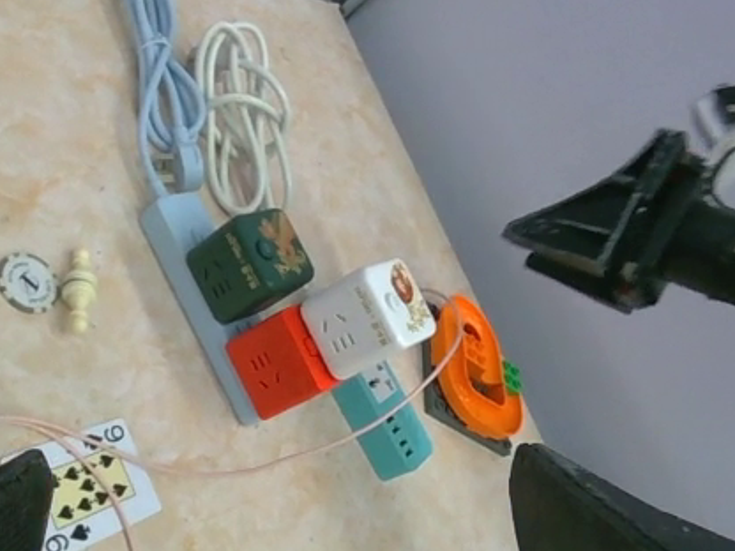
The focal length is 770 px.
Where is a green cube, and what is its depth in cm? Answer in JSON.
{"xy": [248, 262], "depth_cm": 49.2}
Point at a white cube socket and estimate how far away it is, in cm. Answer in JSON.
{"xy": [368, 318], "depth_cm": 46.4}
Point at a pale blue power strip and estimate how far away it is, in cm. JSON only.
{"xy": [394, 444], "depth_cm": 61.8}
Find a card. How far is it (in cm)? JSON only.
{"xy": [82, 518], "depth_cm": 43.3}
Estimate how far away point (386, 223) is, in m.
0.80
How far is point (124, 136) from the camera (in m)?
0.57
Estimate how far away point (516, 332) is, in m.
0.92
